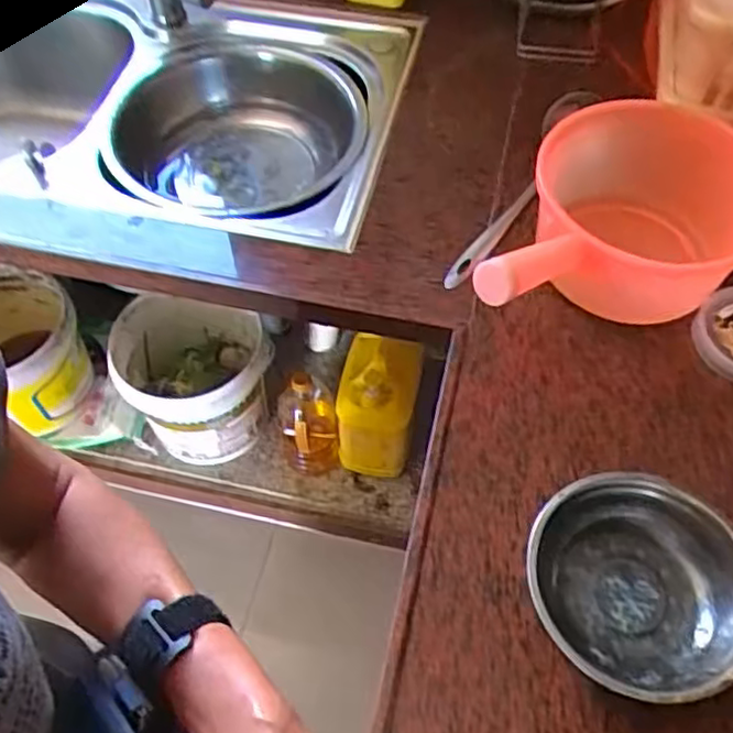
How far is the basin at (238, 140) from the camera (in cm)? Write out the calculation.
Edge pixels: (109, 129), (368, 129)
Physical size ≈ 33.3 cm
Size in the image = 368 - 109 = 259 px
Focal length ≈ 740 px
Depth = focal length · physical size / size in the image = 740 · 33.3 / 259 = 95.1 cm
